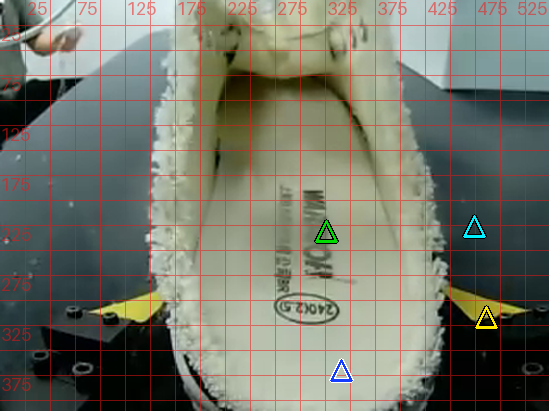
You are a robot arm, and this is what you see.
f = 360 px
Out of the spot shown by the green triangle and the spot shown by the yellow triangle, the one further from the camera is the spot shown by the green triangle.
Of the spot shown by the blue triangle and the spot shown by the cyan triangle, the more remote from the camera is the spot shown by the cyan triangle.
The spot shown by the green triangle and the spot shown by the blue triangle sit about 57 mm from each other.
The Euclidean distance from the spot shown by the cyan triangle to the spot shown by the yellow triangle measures 97 mm.
